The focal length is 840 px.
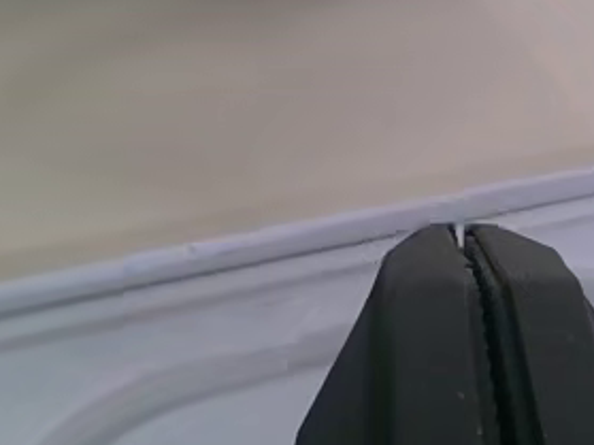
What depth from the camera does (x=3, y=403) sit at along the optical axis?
139 millimetres

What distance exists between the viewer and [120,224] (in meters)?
0.170

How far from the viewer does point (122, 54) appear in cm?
20.3

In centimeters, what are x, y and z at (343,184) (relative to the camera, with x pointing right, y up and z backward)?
(1.0, 0.8, -18.3)

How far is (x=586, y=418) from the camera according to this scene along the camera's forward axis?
6.1 cm

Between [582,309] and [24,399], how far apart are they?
9.8 cm

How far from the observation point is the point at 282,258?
0.540 feet

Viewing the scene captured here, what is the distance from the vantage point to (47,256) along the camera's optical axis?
165 mm

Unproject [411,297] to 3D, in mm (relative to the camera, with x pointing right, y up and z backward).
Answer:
(10, -7, -74)

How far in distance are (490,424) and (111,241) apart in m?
0.115

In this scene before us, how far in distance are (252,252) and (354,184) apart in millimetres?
33

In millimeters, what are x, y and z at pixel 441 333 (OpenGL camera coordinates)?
(12, -9, -70)

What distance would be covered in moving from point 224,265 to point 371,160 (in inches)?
1.83

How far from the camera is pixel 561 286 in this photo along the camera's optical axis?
74 millimetres

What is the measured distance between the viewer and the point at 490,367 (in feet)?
0.227

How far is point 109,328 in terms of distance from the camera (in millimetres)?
154
